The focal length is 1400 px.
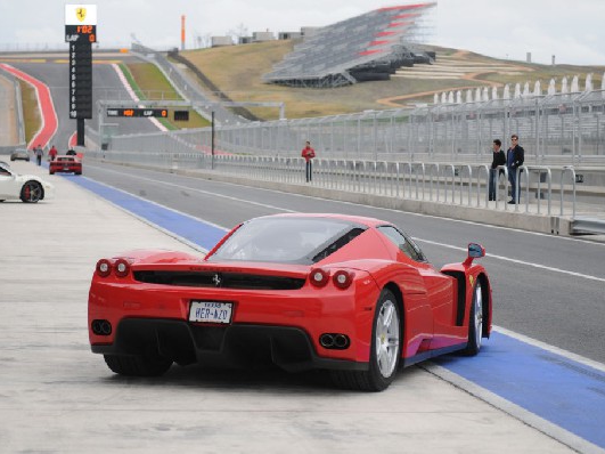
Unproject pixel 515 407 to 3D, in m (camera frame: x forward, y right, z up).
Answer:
(8.37, 1.28, -1.08)

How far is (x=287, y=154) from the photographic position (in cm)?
6787

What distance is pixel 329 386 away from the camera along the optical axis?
358 inches

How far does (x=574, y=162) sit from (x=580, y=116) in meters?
1.27

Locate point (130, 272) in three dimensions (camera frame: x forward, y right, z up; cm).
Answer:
(895, -110, -29)

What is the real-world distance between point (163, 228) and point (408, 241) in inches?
707

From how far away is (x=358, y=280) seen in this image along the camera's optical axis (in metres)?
8.52

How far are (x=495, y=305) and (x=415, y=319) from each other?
17.8ft

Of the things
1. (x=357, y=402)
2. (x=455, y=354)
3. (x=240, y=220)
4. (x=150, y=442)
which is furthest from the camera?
(x=240, y=220)

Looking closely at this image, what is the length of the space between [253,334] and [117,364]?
1.22 metres

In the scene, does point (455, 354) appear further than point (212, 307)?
Yes

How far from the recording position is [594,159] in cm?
3407

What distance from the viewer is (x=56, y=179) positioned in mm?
67798

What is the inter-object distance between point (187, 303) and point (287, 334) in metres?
0.67

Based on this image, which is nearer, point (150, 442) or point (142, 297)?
point (150, 442)

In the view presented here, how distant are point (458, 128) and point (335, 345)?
3636 centimetres

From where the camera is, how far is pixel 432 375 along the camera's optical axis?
9.78 metres

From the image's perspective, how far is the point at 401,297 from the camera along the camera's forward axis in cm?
919

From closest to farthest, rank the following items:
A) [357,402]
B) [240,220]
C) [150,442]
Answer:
[150,442] < [357,402] < [240,220]

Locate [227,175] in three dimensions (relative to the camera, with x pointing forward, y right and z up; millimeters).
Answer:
(69808, -3761, 2593)

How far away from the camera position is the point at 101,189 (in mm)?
54584

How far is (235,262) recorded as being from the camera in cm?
889

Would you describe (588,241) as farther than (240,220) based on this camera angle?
No
